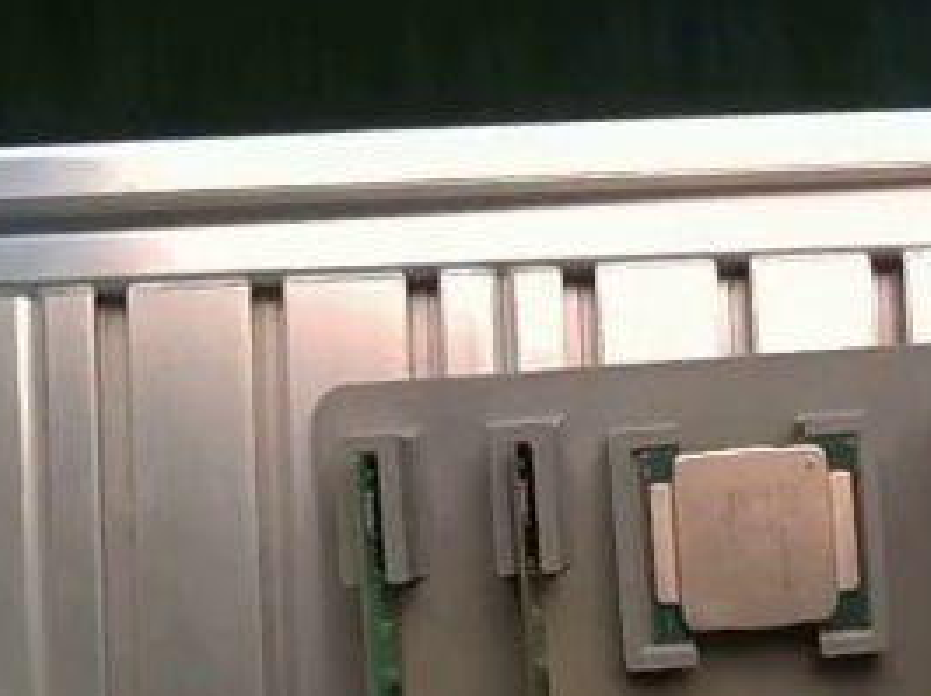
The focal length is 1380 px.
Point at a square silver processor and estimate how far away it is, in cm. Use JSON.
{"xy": [754, 522], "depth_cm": 33.2}
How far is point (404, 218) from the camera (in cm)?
35.6
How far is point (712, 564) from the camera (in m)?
0.331
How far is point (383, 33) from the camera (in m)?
1.206
